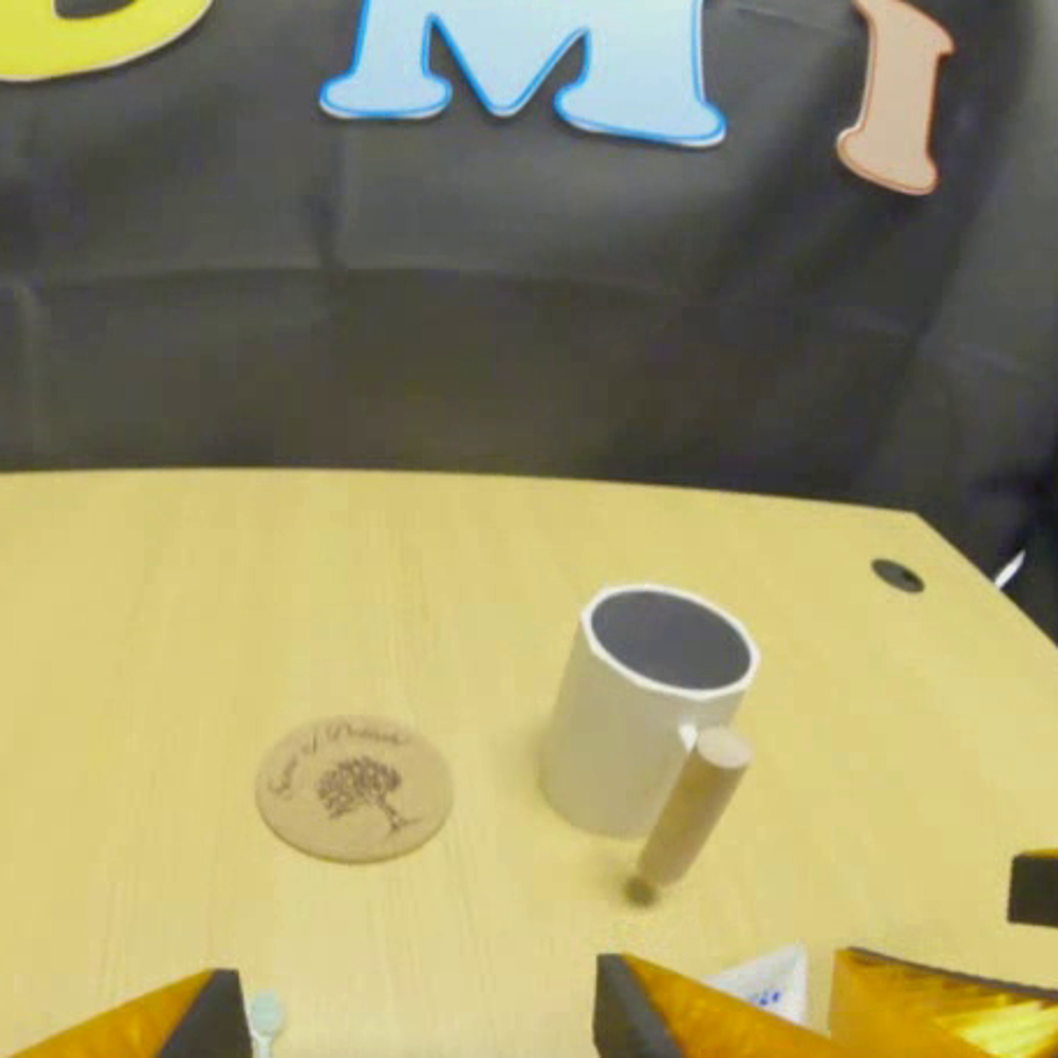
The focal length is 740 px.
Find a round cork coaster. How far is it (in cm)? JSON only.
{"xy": [356, 780], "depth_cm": 40.0}
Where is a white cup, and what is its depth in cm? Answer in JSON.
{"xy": [664, 660], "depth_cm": 38.2}
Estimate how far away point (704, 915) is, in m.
0.337
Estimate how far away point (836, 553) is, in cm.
69.2
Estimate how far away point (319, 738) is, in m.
0.426
